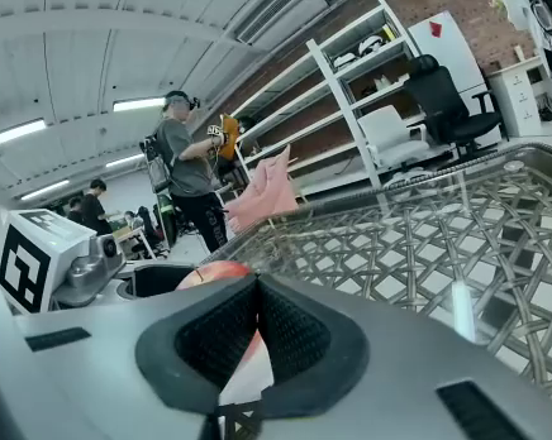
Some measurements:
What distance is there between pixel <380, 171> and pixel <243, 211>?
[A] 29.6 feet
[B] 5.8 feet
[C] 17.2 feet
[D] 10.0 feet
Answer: [B]
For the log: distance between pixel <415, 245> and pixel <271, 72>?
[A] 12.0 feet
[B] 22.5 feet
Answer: [A]
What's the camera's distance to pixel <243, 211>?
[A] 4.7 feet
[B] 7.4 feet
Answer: [A]
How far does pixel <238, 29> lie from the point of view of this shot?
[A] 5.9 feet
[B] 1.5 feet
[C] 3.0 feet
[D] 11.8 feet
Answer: [A]
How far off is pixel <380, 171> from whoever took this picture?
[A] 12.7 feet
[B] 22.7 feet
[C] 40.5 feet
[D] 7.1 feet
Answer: [D]
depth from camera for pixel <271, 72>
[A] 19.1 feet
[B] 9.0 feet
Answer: [B]
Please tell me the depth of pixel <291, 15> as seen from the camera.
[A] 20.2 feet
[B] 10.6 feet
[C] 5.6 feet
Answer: [C]
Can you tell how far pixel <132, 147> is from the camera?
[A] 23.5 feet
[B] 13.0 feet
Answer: [B]
